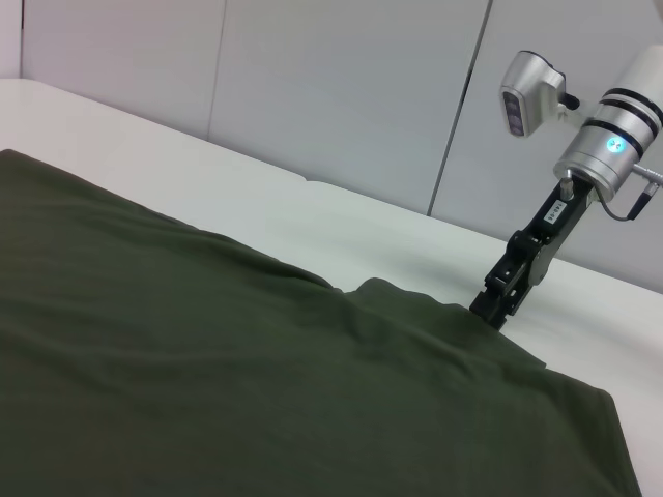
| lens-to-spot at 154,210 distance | 70.2 cm |
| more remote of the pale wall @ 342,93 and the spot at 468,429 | the pale wall @ 342,93 |
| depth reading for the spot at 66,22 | 108.0 cm |
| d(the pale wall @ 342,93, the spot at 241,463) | 66.6 cm |
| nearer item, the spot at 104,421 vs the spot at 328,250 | the spot at 104,421 |
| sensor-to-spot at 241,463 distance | 36.4 cm |
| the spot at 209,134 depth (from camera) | 103.7 cm |
